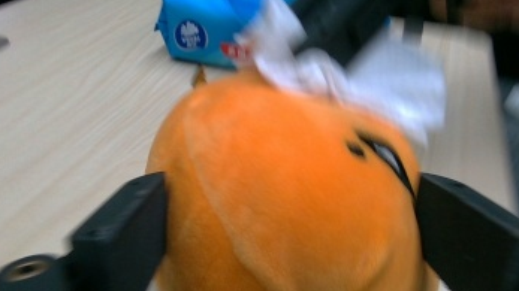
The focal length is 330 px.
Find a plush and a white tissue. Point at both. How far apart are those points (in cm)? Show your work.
Plush: pixel (293, 269), depth ≈ 7.1 cm
White tissue: pixel (391, 82), depth ≈ 12.2 cm
Difference in the image plane ≈ 6.9 cm
Depth difference = 12.2 − 7.1 = 5.1 cm
Total distance = √(difference in the image plane² + depth difference²) = √(6.9² + 5.1²) = 8.6 cm
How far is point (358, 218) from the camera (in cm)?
7.5
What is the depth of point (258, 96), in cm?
9.7
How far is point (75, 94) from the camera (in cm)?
29.0
